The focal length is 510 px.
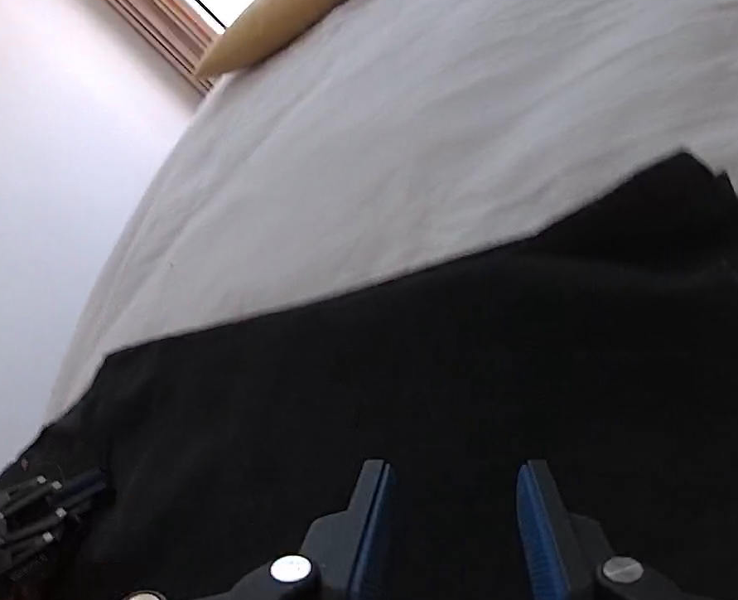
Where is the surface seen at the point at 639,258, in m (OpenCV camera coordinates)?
(0.096, -0.016, 0.163)

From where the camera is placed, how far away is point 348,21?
76.2 cm

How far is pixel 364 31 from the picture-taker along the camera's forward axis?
0.64 m

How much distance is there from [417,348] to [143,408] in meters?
0.23

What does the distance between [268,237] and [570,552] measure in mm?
340

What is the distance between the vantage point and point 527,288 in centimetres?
18.2

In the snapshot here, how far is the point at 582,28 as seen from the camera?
29.9cm

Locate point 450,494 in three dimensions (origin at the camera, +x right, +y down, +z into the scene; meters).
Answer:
(0.026, 0.065, 0.158)

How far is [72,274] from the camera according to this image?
58.02 inches

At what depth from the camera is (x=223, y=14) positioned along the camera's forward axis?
8.689 ft

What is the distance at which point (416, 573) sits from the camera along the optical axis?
0.15m

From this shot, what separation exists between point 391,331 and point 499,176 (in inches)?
3.96

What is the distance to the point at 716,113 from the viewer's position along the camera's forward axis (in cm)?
18.2

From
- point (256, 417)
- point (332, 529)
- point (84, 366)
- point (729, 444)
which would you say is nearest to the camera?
point (332, 529)

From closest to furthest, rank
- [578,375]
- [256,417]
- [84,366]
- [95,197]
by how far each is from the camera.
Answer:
[578,375]
[256,417]
[84,366]
[95,197]

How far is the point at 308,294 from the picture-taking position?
294 mm

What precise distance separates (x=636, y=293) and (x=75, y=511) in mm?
377

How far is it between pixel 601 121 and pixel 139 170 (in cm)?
203.1

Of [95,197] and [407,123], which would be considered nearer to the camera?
[407,123]

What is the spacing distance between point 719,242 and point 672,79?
0.12m

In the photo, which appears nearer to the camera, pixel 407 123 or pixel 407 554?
pixel 407 554

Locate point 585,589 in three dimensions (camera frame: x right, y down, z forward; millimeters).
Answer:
(32, 45, 64)

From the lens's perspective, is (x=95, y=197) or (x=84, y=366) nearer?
(x=84, y=366)
